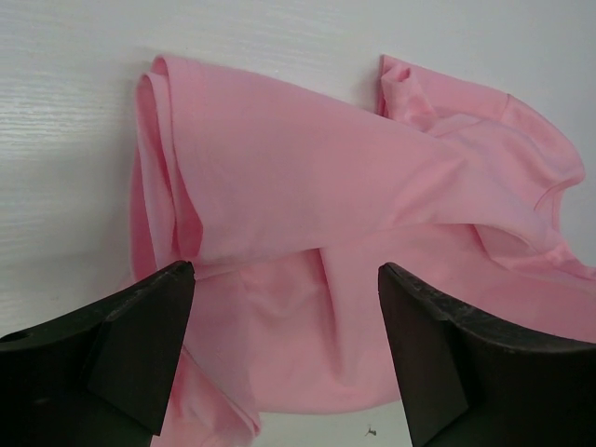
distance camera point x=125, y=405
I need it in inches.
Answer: Around 3.6 in
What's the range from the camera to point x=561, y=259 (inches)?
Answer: Around 12.4 in
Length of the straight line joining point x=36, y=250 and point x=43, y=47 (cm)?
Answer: Around 8.9 cm
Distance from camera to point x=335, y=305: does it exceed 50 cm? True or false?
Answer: False
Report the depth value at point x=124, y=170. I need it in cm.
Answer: Around 18.0 cm
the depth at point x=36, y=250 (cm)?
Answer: Around 16.7 cm
